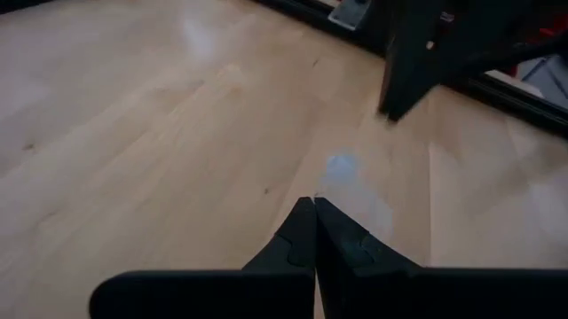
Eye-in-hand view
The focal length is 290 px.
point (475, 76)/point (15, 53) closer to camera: Point (15, 53).
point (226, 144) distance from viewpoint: 25.9 centimeters.
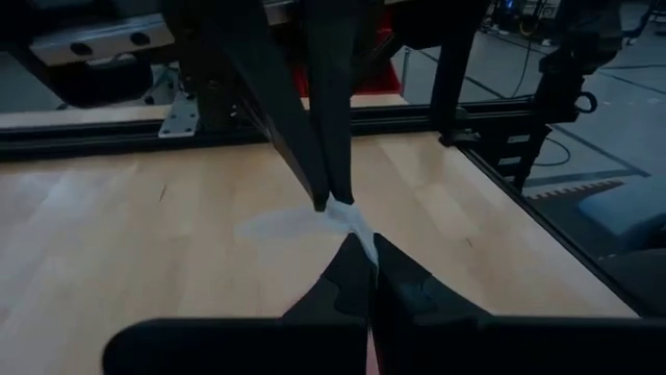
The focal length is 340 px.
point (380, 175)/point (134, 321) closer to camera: Point (134, 321).
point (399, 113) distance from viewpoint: 59.6 centimeters.
